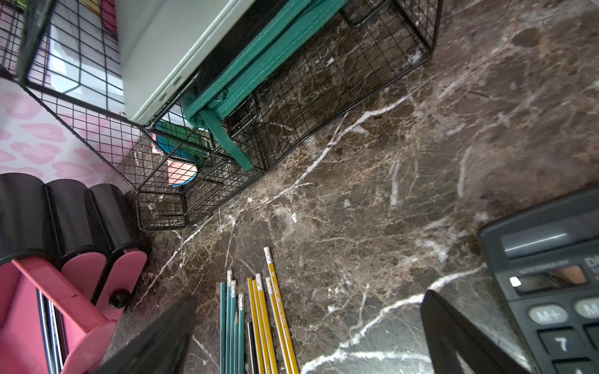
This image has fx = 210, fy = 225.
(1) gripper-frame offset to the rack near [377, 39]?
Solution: 3.3 inches to the right; 4.8 inches up; 8.5 inches forward.
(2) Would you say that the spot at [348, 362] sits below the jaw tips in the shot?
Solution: Yes.
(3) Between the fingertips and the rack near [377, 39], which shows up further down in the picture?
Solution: The fingertips.
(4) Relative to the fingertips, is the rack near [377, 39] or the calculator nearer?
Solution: The calculator.
